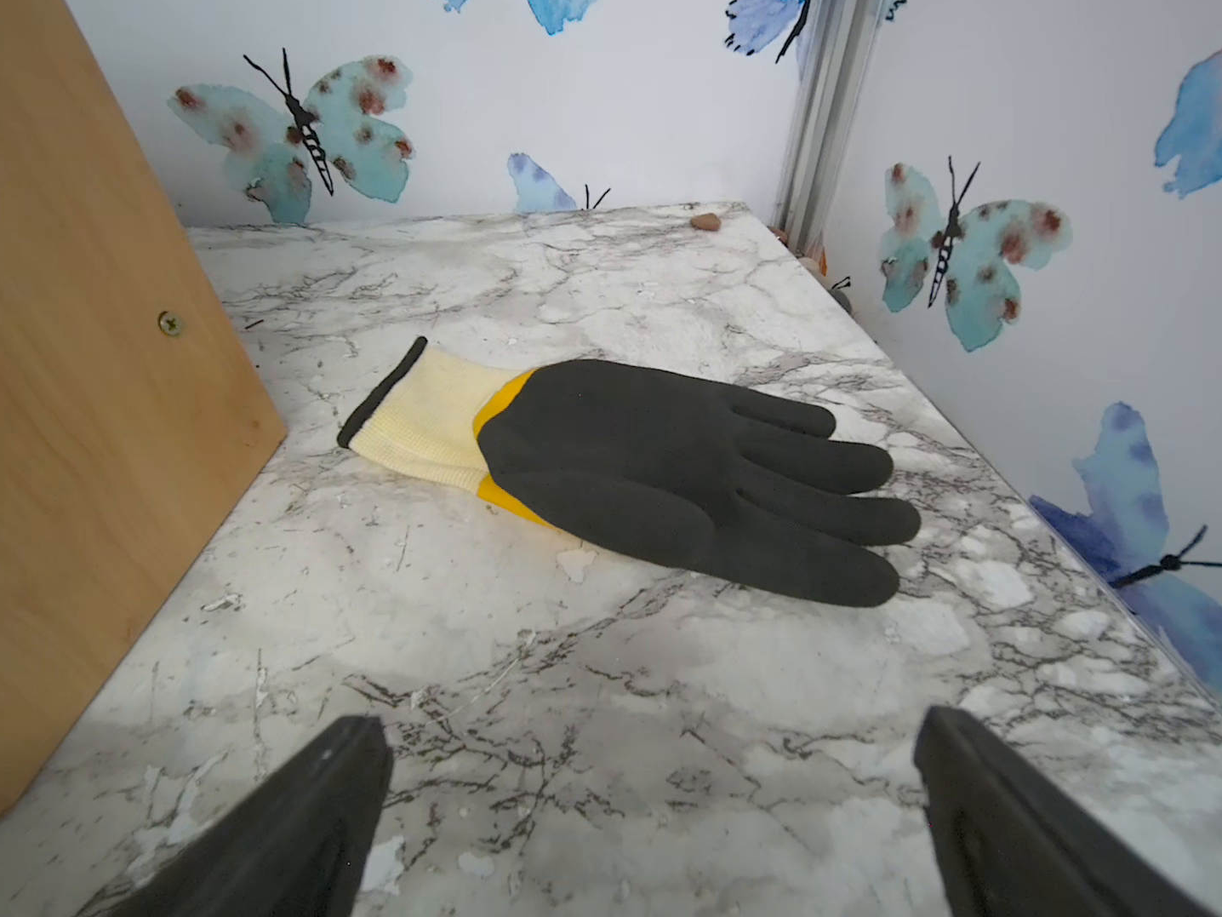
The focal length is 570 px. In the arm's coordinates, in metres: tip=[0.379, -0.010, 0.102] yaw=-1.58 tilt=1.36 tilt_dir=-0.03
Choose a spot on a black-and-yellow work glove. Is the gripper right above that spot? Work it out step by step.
Black-and-yellow work glove: pixel (695, 474)
Going straight down, the gripper lands at: (607, 912)
Gap right in the picture ≈ 0.029 m
Gap up in the picture ≈ 0.127 m
Picture right, in the arm's axes = (cos(yaw), sin(yaw)) = (cos(-1.58), sin(-1.58)) = (-0.009, -1.000)
Picture up, in the arm's axes = (-sin(yaw), cos(yaw)) = (1.000, -0.009)
Move = gap right × picture right + gap up × picture up = 0.029 × (-0.009, -1.000) + 0.127 × (1.000, -0.009) = (0.127, -0.030) m
Goal = tip + move = (0.379, -0.010) + (0.127, -0.030) = (0.506, -0.040) m
Distance to move = √(0.127² + (-0.030)²) = 0.130 m
Lined up (within 0.02 m)? 0.130 ≥ 0.02, so no
